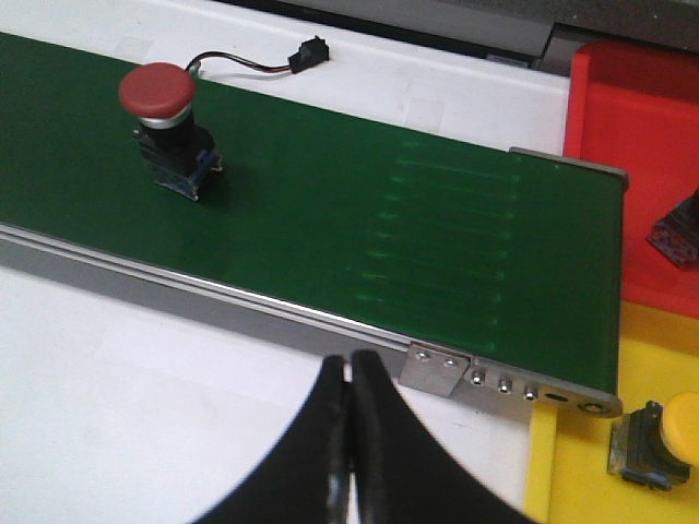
The photo places pixel (177, 308) at a depth of 37.4 cm.
Of pixel (615, 472) and pixel (144, 16), the more distant from the viewpoint is pixel (144, 16).
The distance separating pixel (615, 472) and pixel (393, 95) is roughly 33.5 cm.
Out of pixel (652, 127) and pixel (259, 418), closest to the camera is pixel (259, 418).
The distance between the lens and pixel (308, 438) is 8.0 cm.
Pixel (393, 95) sits 48.2 cm from the camera.
The vector from pixel (177, 308) to pixel (144, 16) has a length of 32.0 cm.
